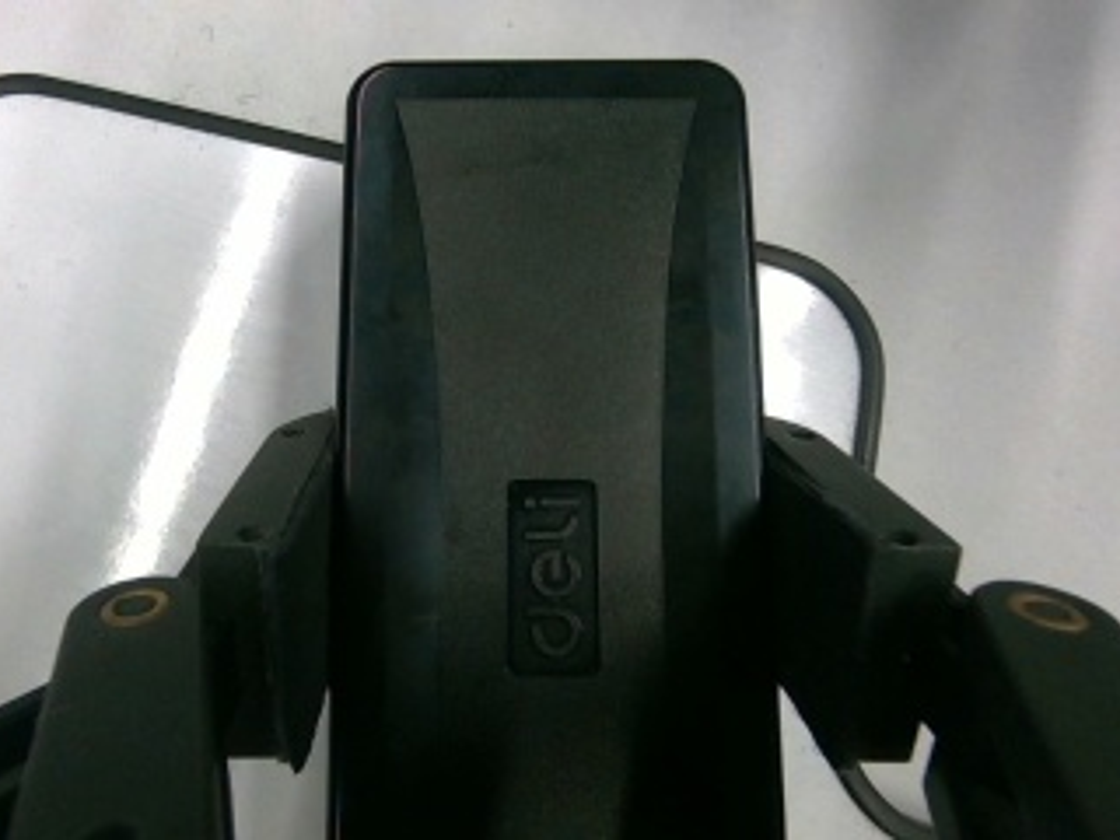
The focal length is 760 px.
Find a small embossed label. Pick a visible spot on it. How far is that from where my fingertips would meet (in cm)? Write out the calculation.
Where the fingertips would meet: at (537, 470), depth ≈ 11.4 cm
Small embossed label: at (551, 505), depth ≈ 7.7 cm
Forward = object depth - fingertip depth = 7.7 - 11.4 = -3.7 cm
Right of the fingertips ≈ -0.2 cm
Down from the fingertips ≈ 0.1 cm
Distance = sqrt(forward^2 + right^2 + down^2) = sqrt((-3.7)^2 + (-0.2)^2 + 0.1^2) = 3.7 cm
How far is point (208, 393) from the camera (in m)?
0.118
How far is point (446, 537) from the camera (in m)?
0.076
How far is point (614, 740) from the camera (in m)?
0.073
